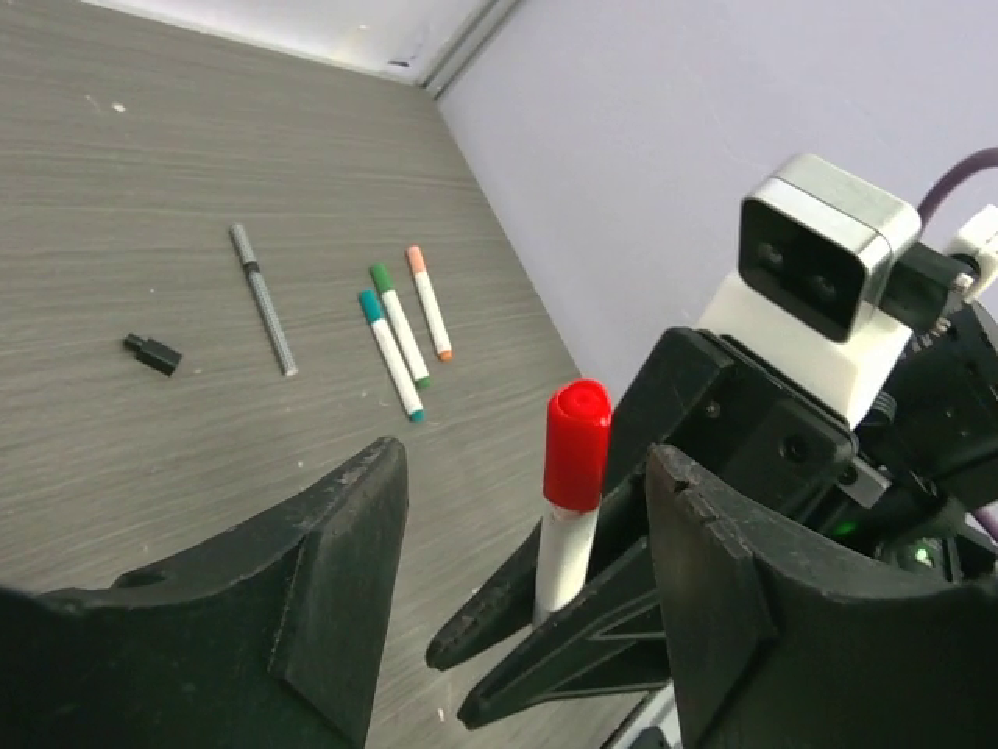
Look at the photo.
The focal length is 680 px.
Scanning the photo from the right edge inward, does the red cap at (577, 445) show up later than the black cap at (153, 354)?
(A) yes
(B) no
(B) no
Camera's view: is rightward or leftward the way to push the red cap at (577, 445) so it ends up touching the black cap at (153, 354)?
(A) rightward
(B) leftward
(B) leftward
